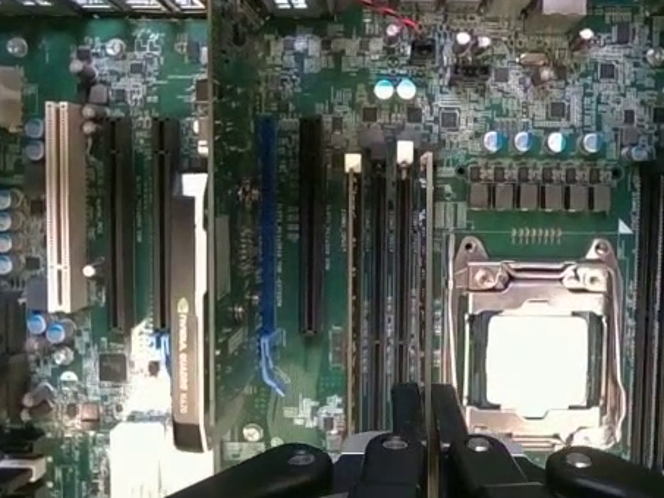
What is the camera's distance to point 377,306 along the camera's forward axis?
245 millimetres

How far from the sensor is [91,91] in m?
0.25

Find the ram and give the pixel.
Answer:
(425, 292)

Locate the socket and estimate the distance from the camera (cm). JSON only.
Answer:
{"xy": [535, 358], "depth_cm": 23.8}

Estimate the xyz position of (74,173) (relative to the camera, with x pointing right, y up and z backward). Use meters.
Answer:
(-0.105, 0.031, -0.243)

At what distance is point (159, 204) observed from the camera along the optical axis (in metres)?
0.24

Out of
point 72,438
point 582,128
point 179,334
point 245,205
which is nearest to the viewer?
point 179,334

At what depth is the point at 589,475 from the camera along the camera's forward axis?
3.72 inches

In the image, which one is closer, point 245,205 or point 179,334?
point 179,334

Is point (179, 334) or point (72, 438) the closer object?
point (179, 334)

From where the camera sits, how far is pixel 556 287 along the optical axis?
0.24 m

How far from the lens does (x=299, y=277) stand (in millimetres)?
249

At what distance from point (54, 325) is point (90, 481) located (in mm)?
72

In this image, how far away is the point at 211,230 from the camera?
0.587 ft

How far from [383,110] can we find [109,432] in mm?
184

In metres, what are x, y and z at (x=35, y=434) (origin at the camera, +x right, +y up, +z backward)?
(-0.127, -0.080, -0.262)

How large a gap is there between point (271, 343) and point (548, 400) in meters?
0.12

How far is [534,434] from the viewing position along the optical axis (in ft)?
0.80

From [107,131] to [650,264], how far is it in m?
0.23
